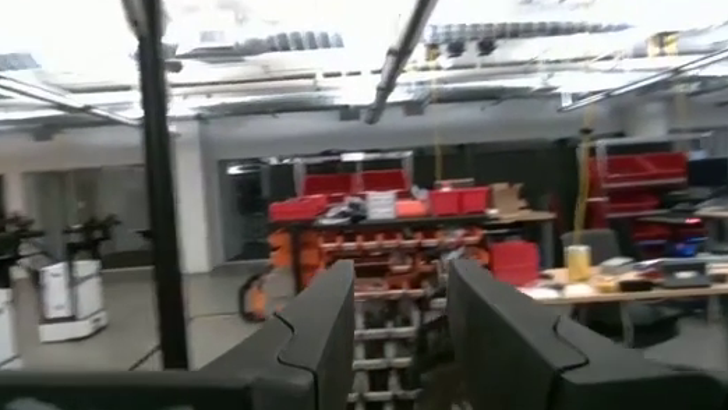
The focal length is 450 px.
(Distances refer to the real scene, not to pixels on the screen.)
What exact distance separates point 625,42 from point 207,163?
4.838m

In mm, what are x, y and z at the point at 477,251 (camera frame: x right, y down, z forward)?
(592, 244, 2363)

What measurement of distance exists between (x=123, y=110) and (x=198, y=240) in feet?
5.586

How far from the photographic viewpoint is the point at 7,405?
3.4cm

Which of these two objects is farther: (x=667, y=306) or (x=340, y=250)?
(x=667, y=306)

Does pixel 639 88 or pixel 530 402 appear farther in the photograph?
pixel 639 88

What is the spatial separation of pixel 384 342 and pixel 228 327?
2642 mm

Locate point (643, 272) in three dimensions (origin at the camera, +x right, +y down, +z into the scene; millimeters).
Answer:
(1521, 368, 2464)

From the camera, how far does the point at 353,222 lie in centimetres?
231.3

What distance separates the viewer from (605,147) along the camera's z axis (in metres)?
4.957

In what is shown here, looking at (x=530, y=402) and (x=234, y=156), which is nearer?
(x=530, y=402)

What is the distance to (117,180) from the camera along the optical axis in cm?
495.9

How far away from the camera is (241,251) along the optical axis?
545.5 cm

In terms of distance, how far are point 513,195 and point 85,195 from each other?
15.686 ft

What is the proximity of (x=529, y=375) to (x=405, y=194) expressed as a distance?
7.927 feet

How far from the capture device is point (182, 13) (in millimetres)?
3730

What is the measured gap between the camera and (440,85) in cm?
505.5

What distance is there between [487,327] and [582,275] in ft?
8.842

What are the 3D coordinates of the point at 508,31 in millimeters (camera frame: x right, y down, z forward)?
(1341, -1614, 4188)

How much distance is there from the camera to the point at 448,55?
4.828m

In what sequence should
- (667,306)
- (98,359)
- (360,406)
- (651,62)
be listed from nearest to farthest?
(360,406)
(667,306)
(98,359)
(651,62)

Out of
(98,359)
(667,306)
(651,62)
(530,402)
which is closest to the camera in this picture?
(530,402)

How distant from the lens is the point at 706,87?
5.028 meters
